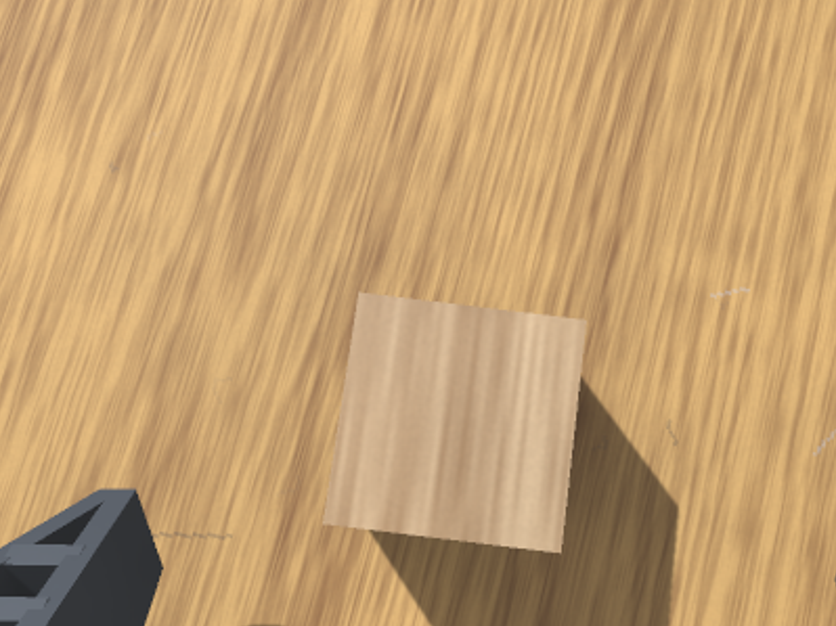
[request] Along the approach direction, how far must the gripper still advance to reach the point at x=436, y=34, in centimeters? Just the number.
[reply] 7.2
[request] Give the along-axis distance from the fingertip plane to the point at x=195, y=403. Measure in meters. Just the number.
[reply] 0.027
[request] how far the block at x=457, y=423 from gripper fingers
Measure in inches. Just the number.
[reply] 0.7
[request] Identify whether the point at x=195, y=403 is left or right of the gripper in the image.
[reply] left
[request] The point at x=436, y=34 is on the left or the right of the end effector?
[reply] left
